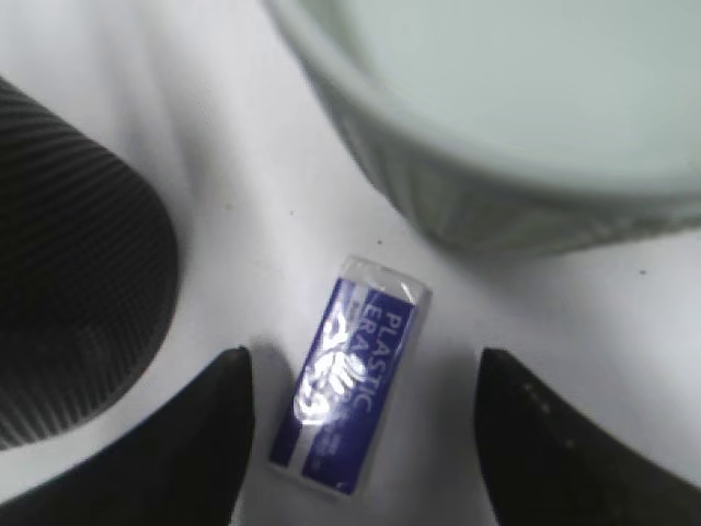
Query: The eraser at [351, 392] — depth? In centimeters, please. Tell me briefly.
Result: The eraser at [351, 392] lies at roughly 12.3 cm from the camera.
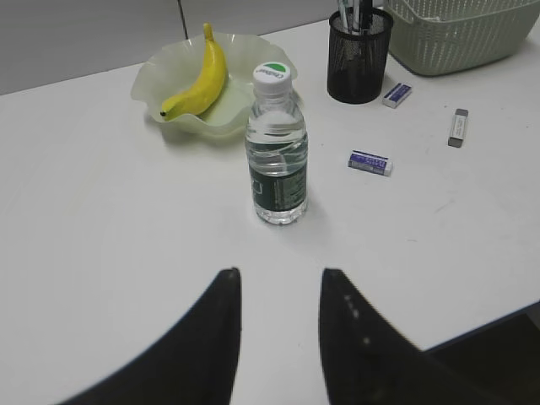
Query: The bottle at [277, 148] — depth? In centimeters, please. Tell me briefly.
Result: The bottle at [277, 148] lies at roughly 36.5 cm from the camera.
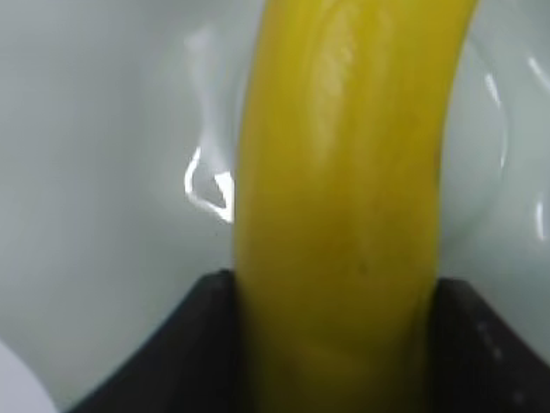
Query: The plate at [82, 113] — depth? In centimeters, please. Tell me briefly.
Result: The plate at [82, 113] lies at roughly 19.5 cm from the camera.
